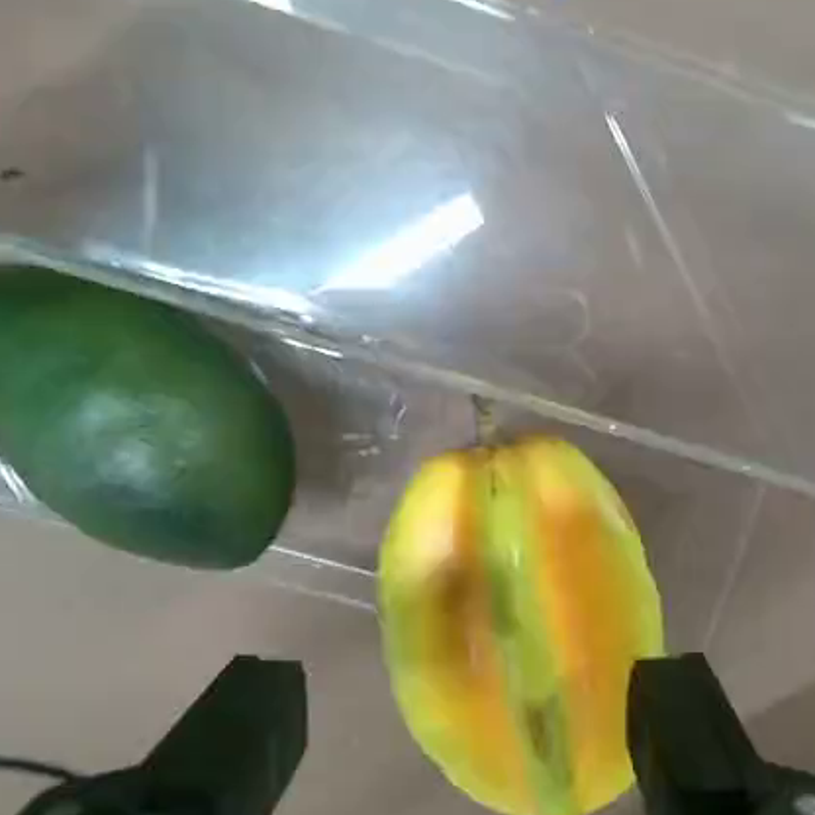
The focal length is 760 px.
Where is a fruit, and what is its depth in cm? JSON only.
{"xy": [522, 616], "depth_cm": 17.3}
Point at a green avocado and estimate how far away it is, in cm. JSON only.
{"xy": [143, 430], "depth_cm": 16.6}
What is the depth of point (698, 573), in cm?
27.1
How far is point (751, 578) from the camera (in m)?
0.273
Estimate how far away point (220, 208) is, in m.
0.239
